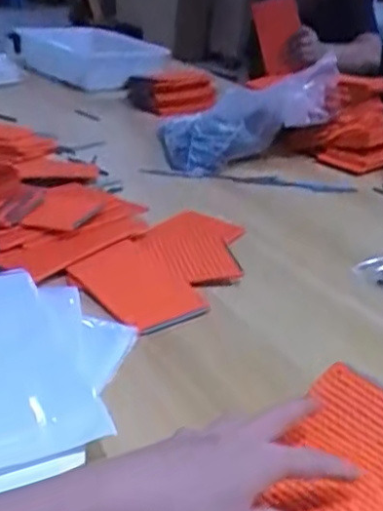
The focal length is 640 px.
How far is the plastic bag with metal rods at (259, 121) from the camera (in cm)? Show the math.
Endpoints: (164, 155), (337, 83)
True size ~ 34.0 cm
Size in pixels = sqrt((337 - 164)**2 + (155 - 83)**2) = 187 px
Depth = focal length * true size / size in pixels = 640 * 34.0 / 187 = 116.4 cm
